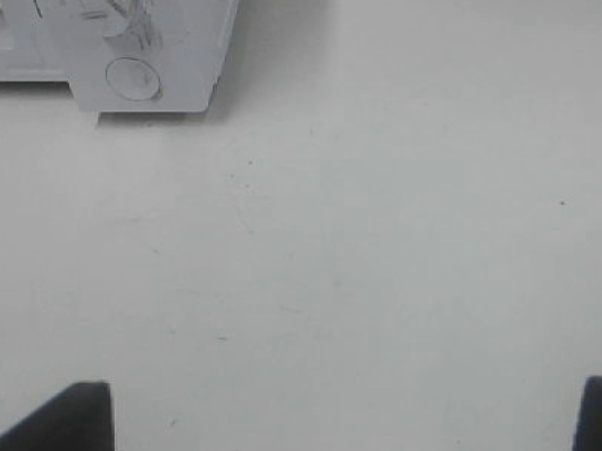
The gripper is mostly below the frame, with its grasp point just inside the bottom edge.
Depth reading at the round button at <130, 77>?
About 509 millimeters
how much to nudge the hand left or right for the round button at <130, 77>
Left: 134 millimeters
